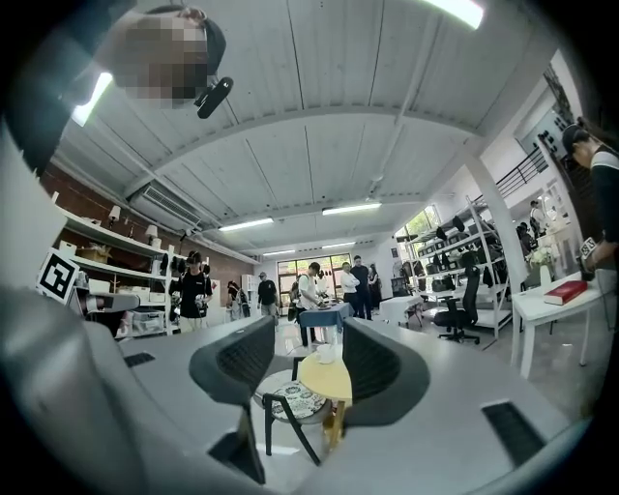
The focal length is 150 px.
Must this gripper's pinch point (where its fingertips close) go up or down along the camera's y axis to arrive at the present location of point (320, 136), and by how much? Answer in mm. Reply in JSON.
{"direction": "up", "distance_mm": 1437}

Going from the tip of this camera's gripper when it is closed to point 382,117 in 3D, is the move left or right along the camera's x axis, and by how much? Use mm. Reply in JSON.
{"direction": "right", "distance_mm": 810}

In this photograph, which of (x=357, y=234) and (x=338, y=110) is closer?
(x=338, y=110)

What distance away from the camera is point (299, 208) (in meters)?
3.114

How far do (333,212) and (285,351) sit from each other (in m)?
2.880

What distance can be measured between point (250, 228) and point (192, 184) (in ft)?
6.763

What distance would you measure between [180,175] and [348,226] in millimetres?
4446

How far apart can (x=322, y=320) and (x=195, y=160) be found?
3038 millimetres

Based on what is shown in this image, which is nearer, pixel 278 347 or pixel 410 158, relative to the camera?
pixel 410 158

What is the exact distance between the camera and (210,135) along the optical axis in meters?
1.298

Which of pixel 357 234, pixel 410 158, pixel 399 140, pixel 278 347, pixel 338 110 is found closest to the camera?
pixel 338 110

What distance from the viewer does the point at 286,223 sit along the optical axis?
394.4 centimetres

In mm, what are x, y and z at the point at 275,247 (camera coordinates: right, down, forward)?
(-1130, 58, 5001)

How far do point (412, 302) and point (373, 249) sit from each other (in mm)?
3918

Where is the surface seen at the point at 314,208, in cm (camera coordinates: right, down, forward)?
(15.6, -80.0, 307.8)

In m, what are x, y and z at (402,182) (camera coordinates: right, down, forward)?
(1.959, -1.300, 2.549)

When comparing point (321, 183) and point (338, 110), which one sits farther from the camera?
point (321, 183)

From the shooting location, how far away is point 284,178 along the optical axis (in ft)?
7.607

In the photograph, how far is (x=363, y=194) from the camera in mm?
2954

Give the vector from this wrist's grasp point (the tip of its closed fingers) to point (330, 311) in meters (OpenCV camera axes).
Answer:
(0.352, 0.956, 1.974)

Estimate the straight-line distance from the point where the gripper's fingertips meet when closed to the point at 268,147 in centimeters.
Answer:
213.8

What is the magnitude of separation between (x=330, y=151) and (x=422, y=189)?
98.39 inches

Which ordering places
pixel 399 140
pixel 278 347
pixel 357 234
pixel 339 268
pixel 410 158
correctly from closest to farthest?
pixel 399 140
pixel 410 158
pixel 278 347
pixel 357 234
pixel 339 268

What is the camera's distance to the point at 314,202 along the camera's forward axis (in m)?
3.121

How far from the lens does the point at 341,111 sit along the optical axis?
1157 millimetres

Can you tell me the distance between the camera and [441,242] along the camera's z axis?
226.3cm

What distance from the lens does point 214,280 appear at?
3.179 m
